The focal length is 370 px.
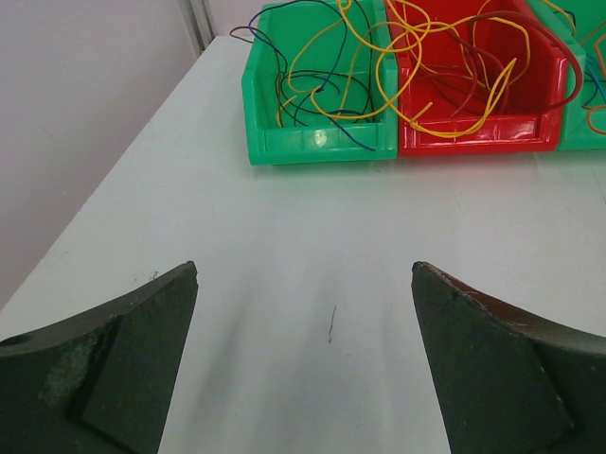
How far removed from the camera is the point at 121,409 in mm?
91

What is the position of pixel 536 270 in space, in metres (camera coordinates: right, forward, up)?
(0.157, 0.251, -0.027)

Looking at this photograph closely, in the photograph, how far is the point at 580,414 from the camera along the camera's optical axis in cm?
6.0

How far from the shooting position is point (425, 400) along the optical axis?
20.7 cm

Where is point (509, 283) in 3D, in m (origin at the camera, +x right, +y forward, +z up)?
(0.137, 0.246, -0.036)

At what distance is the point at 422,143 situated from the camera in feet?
0.957

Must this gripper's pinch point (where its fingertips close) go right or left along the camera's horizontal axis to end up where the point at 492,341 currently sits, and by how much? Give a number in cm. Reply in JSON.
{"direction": "right", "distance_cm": 4.5}

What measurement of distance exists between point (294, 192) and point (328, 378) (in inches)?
6.19

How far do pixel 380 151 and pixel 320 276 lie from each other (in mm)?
112

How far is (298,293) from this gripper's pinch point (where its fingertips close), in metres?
0.111

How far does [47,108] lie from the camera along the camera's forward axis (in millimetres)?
337

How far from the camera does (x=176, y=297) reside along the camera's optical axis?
0.128 metres

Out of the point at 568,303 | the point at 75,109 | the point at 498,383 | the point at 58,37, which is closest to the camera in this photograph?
the point at 498,383

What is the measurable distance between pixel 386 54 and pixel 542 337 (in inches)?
10.59

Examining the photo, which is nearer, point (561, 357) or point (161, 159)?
point (561, 357)

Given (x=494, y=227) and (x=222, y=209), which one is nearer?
(x=494, y=227)

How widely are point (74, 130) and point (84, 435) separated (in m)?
0.373

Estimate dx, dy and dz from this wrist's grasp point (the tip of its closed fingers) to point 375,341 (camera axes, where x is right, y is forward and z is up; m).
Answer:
(0.045, 0.081, -0.052)

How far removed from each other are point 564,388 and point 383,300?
187 mm

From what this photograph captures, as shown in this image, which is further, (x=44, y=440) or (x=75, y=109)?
(x=75, y=109)

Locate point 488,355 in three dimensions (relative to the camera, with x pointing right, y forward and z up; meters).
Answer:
(0.043, 0.088, -0.030)

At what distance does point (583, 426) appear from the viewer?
61mm

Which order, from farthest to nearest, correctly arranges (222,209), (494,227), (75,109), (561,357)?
1. (75,109)
2. (222,209)
3. (494,227)
4. (561,357)

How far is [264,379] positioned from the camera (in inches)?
8.75

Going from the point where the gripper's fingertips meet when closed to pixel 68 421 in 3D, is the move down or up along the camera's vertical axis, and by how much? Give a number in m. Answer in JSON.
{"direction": "down", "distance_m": 0.019}

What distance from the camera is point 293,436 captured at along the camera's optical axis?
0.202 metres

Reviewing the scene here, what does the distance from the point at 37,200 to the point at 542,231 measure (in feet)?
1.402
